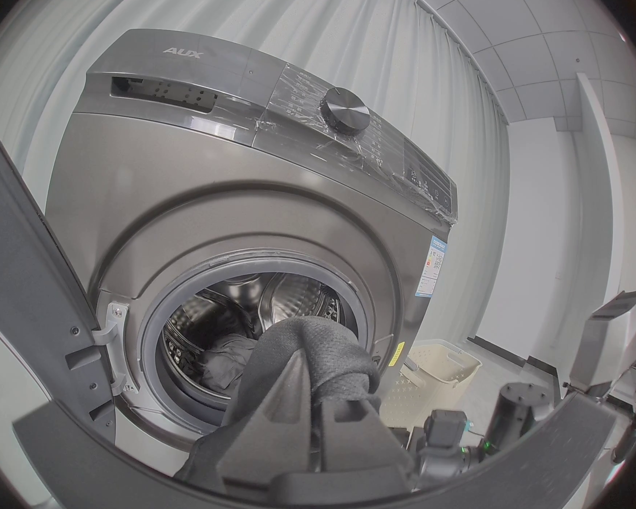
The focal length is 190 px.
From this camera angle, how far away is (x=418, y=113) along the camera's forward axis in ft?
2.605

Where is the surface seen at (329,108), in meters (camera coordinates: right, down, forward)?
(0.013, -0.151, 0.165)

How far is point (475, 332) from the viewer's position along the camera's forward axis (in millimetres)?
1782

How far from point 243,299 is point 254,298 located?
29mm

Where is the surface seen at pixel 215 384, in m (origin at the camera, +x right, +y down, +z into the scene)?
(-0.210, 0.273, 0.313)

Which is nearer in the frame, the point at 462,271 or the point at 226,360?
the point at 226,360

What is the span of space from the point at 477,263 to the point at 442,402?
4.482 feet

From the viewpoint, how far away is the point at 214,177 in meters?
0.151

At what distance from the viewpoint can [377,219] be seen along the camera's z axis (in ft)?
0.787

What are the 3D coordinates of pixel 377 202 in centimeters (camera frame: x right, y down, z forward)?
(7.7, -6.6, 23.3)

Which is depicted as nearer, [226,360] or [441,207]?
[441,207]

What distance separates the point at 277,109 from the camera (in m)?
0.151

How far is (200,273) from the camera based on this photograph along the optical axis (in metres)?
0.166

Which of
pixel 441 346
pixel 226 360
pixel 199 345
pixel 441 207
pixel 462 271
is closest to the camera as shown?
pixel 441 207

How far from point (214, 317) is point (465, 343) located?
2.489 metres

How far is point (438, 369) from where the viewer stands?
77.0 centimetres

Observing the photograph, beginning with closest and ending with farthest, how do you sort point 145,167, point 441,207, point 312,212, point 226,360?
point 145,167 → point 312,212 → point 441,207 → point 226,360

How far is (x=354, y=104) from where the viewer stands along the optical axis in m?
0.180

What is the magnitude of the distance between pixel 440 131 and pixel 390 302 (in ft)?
3.865

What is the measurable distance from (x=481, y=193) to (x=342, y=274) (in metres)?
1.713

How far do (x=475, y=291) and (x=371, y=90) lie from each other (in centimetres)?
187.9

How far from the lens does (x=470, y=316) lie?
1585 mm

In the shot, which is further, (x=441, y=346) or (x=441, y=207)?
(x=441, y=346)
